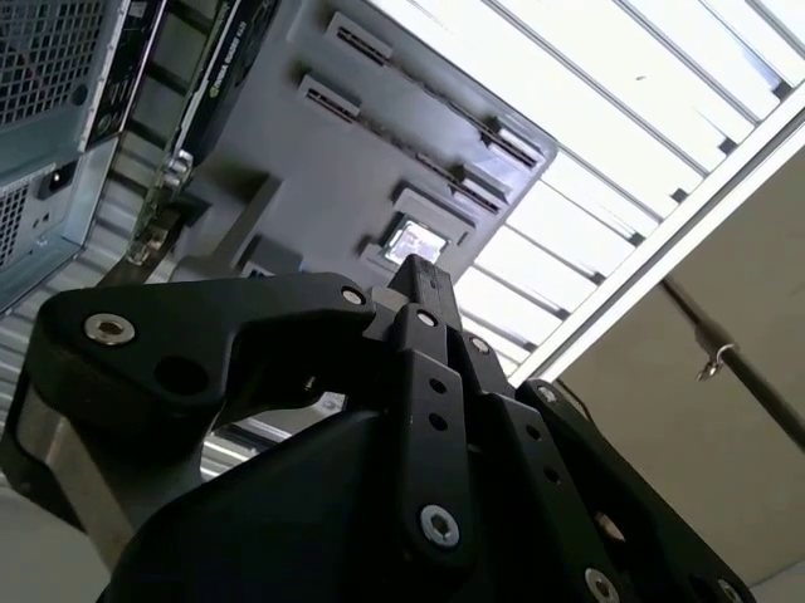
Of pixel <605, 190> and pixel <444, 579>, pixel <605, 190> is lower.
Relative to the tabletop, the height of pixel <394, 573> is 11.7 inches.
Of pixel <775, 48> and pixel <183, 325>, pixel <183, 325> is higher.
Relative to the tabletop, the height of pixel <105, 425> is 11.2 inches.
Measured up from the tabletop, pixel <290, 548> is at 11.6 inches.
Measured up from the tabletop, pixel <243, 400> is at 10.2 inches.
